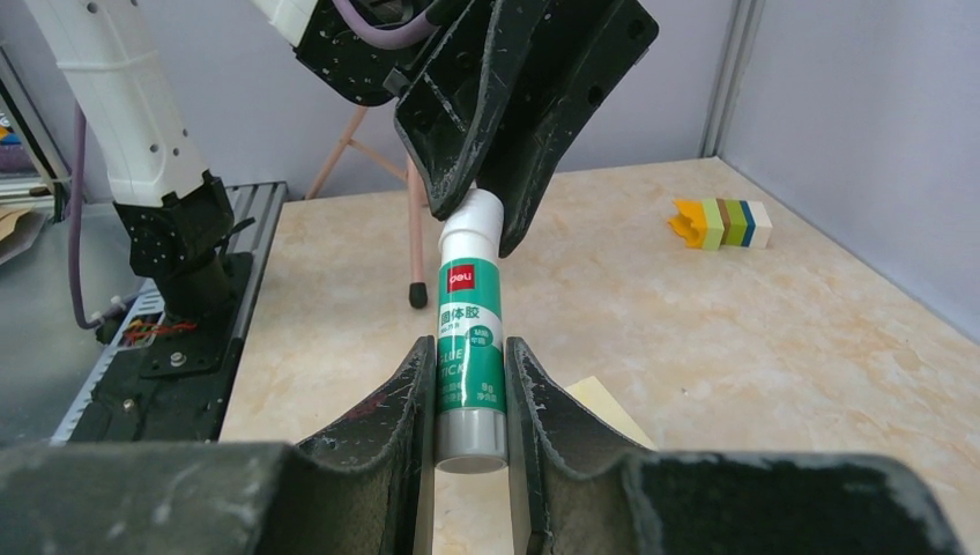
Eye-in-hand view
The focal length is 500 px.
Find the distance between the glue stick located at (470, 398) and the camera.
12.6 centimeters.

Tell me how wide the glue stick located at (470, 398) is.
1.8 centimeters.

